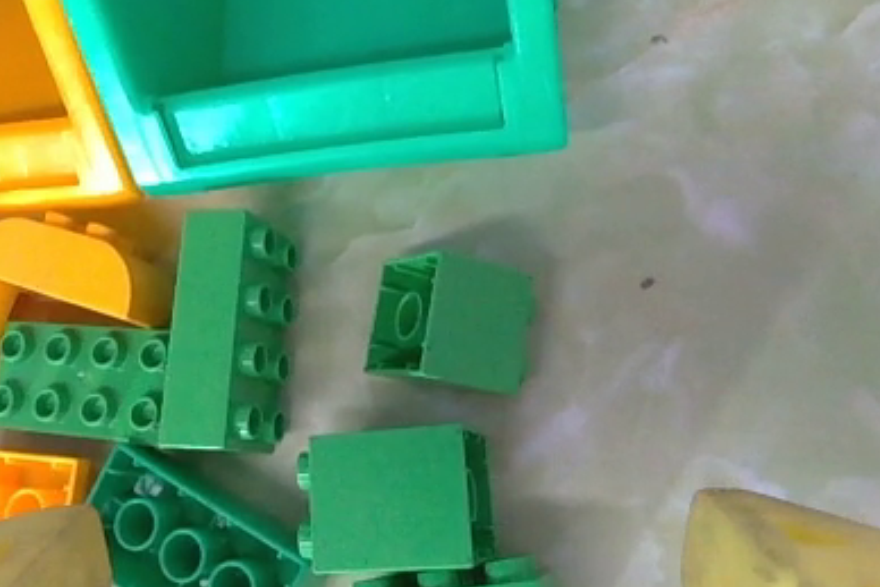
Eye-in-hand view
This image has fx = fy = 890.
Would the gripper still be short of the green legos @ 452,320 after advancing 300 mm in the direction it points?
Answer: Nope.
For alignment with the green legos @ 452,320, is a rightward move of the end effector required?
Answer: Yep.
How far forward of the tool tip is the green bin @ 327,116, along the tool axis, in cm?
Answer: 15.3 cm.
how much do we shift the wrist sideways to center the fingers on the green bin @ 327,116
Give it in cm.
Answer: Left by 1.5 cm.
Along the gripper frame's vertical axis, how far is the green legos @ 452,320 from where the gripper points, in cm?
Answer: Down by 4.7 cm.
